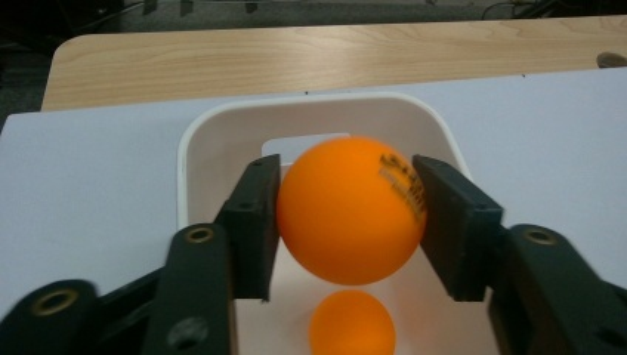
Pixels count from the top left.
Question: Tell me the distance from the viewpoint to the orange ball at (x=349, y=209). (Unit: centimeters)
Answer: 8.0

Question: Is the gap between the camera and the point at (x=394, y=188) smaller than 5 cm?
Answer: no

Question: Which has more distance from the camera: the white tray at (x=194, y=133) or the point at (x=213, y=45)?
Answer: point at (x=213, y=45)

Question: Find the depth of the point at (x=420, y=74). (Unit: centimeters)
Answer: 30.6

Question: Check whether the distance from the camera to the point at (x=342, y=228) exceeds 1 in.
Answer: yes

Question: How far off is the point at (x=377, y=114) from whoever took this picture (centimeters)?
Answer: 13.5

